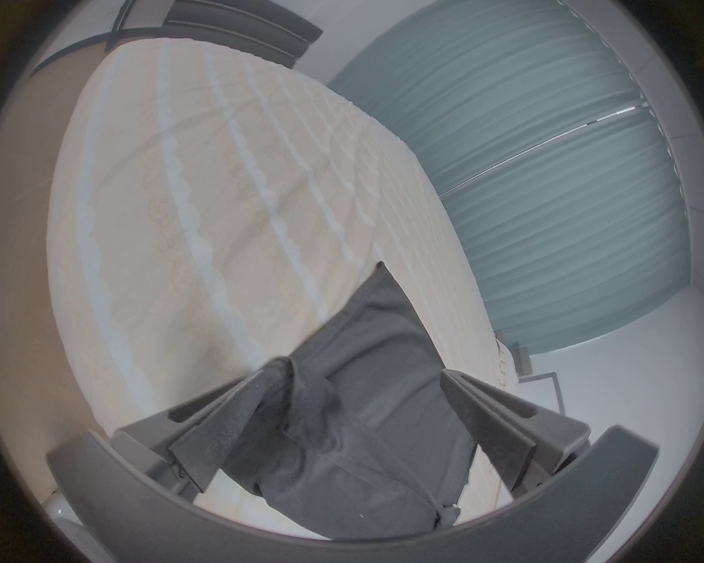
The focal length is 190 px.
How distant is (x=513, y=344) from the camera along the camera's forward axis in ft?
4.709

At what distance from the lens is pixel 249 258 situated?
0.468 ft

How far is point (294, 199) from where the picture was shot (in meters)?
0.195

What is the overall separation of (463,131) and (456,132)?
5.3cm

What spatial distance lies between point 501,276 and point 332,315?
168.7 centimetres

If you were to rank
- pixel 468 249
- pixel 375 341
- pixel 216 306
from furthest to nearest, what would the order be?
1. pixel 468 249
2. pixel 375 341
3. pixel 216 306

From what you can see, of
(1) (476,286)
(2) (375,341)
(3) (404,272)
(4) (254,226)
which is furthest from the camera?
(1) (476,286)

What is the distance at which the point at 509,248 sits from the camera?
1207 millimetres

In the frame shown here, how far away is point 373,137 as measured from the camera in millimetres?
520

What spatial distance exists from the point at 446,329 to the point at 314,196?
1.292ft

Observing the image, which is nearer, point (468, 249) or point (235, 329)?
point (235, 329)

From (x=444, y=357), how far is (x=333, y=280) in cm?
31.3

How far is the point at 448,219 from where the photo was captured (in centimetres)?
106.7

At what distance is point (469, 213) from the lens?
128.6cm

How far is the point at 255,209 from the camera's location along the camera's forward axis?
15.6cm

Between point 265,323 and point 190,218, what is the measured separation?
10.0 cm

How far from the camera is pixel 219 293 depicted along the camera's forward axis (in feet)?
0.390

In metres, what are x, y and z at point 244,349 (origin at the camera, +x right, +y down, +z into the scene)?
(-0.075, 0.048, 0.120)

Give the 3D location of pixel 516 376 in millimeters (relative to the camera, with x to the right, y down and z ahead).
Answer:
(1308, 740, 1106)

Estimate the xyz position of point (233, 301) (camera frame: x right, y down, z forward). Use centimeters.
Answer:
(-8.5, 1.4, 12.5)

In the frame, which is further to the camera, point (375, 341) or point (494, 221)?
point (494, 221)

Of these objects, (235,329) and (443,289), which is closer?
(235,329)

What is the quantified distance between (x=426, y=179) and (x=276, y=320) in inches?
47.18
